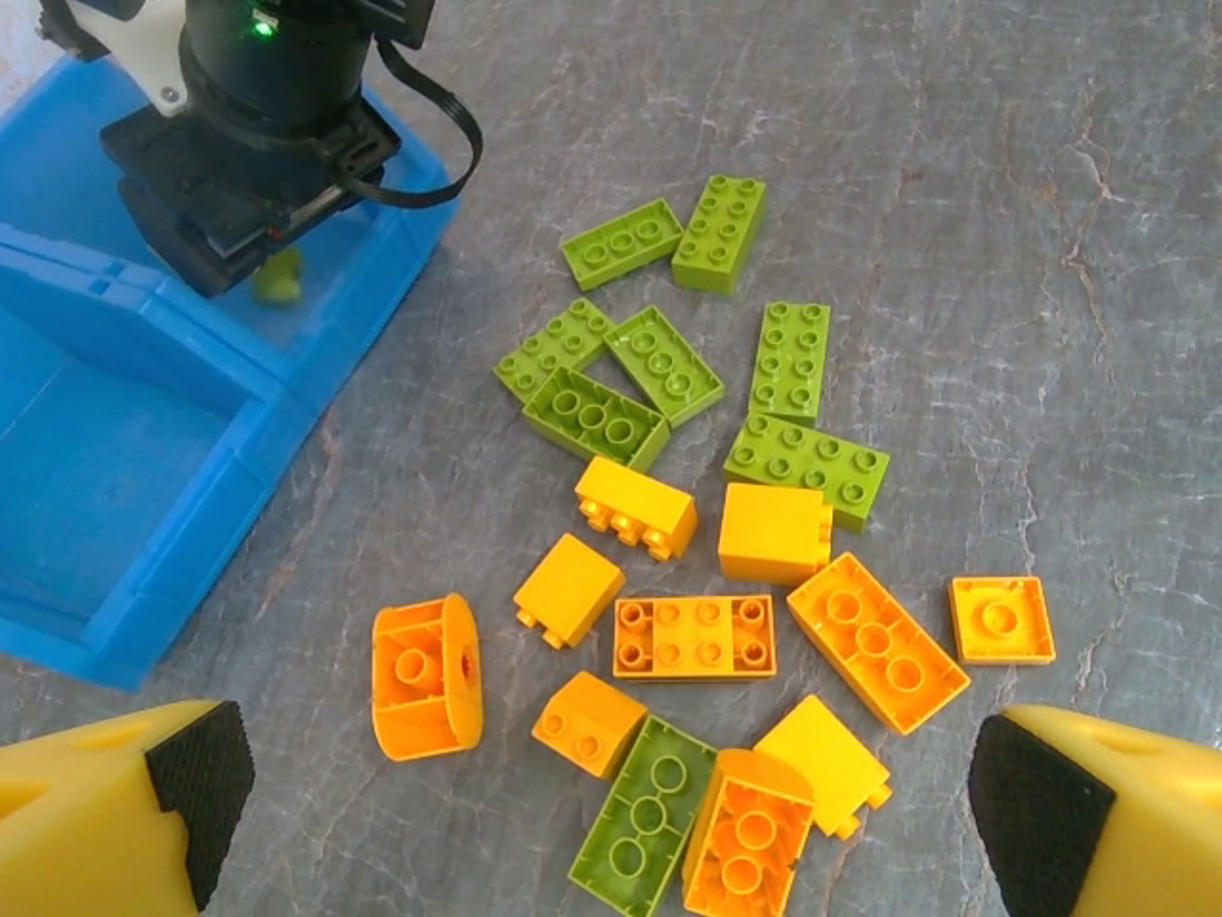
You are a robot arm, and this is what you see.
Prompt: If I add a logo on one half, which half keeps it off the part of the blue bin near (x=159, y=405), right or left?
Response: right

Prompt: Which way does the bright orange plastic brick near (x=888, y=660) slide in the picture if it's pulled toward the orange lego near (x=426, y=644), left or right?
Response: left

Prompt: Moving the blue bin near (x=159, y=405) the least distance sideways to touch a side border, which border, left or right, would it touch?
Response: left

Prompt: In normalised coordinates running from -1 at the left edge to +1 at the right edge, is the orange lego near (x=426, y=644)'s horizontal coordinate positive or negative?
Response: negative

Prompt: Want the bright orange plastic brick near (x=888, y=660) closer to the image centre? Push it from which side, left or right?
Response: right

